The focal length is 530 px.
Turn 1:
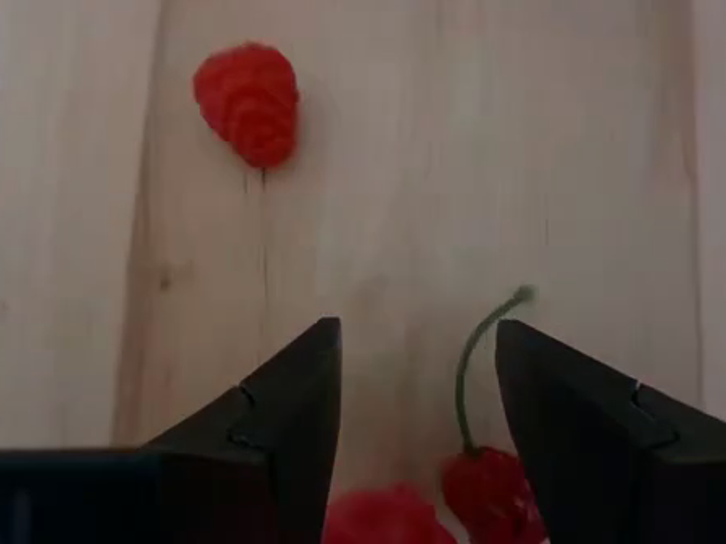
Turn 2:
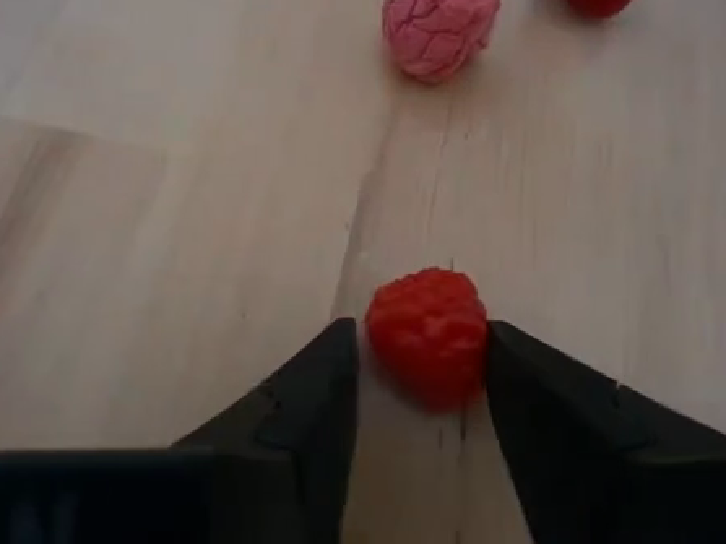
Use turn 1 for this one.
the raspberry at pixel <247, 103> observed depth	11.8 centimetres.
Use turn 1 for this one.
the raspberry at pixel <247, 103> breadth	2.2 centimetres.
